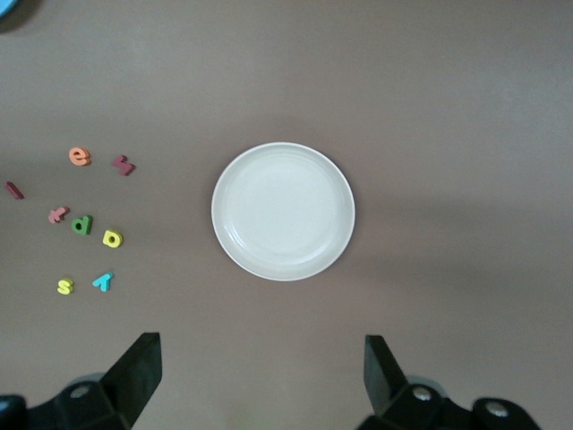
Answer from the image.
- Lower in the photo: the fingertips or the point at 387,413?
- the point at 387,413
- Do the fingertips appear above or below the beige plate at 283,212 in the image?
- below
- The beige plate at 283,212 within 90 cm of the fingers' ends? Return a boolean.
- true
